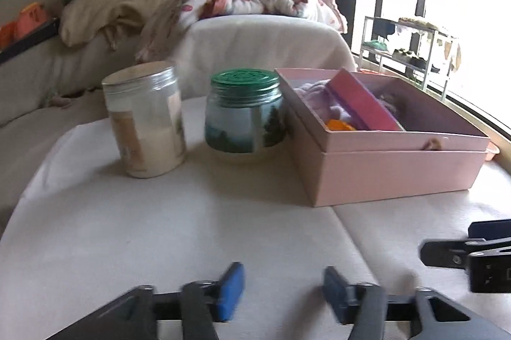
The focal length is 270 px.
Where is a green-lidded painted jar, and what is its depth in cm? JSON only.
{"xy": [244, 113], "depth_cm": 22.5}
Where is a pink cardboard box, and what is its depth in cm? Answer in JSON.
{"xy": [401, 170], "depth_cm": 21.3}
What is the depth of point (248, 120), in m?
0.229
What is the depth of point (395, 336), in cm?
13.8
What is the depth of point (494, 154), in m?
1.411
